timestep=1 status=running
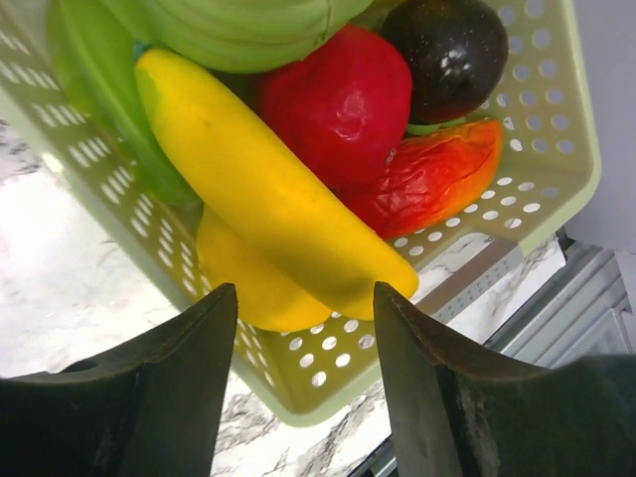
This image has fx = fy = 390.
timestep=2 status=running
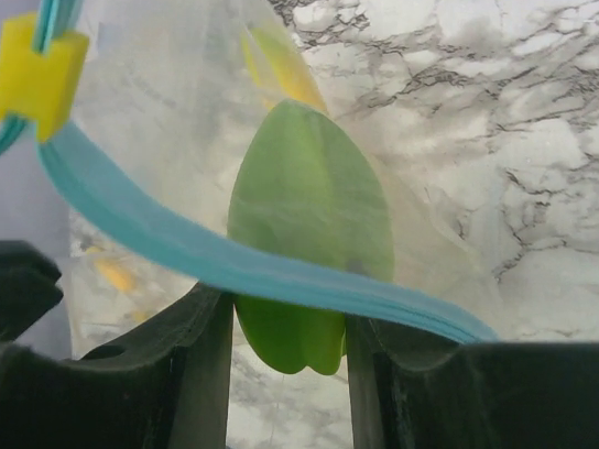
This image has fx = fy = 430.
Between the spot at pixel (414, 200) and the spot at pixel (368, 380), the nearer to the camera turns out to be the spot at pixel (368, 380).
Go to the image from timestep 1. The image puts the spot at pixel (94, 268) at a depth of 20.4 cm.
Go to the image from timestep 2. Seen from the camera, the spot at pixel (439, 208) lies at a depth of 27.0 cm.
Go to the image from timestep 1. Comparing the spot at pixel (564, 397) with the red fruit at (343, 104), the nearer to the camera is the spot at pixel (564, 397).
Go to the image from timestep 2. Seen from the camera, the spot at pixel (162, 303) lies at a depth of 44.9 cm.
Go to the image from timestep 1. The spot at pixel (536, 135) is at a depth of 21.8 cm.
